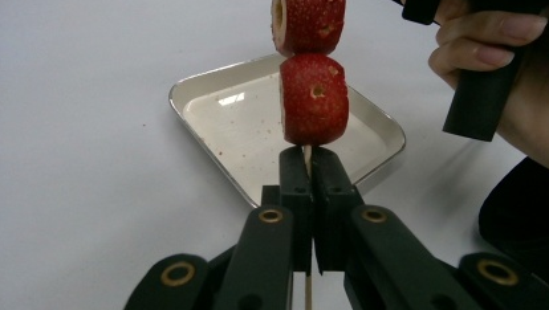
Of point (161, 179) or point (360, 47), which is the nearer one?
point (161, 179)

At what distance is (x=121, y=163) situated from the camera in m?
0.190

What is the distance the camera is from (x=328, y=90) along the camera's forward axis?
76 mm

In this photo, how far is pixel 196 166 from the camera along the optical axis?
0.199 m

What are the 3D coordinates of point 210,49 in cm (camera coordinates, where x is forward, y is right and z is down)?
(30.2, -6.8, -11.1)

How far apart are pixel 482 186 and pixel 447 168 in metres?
0.029

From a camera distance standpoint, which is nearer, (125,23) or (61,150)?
(61,150)

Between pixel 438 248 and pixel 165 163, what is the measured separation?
191 millimetres

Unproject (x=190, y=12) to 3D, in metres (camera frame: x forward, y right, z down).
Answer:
(0.352, -0.103, -0.175)

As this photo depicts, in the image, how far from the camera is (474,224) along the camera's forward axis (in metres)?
0.207

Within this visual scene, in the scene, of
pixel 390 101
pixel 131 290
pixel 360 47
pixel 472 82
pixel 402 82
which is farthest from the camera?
pixel 360 47

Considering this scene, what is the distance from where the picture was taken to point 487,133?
16.5 cm

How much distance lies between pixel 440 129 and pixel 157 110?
26.1 centimetres

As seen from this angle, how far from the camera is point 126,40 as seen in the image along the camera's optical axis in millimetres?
288

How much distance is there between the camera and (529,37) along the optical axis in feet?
0.460

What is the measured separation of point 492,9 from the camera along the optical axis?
0.517ft

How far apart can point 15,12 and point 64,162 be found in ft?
0.718
